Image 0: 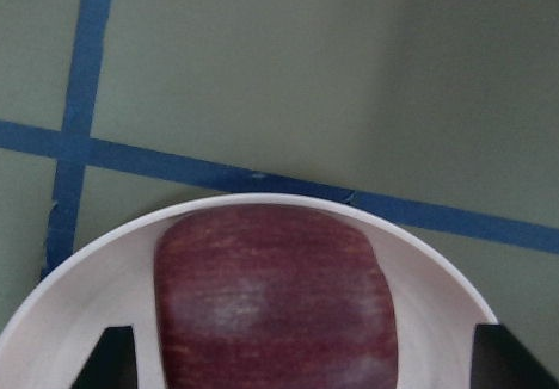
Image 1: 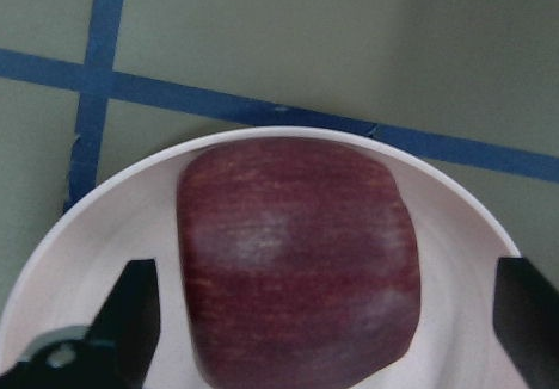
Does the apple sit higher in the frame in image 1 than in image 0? yes
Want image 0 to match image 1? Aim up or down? down
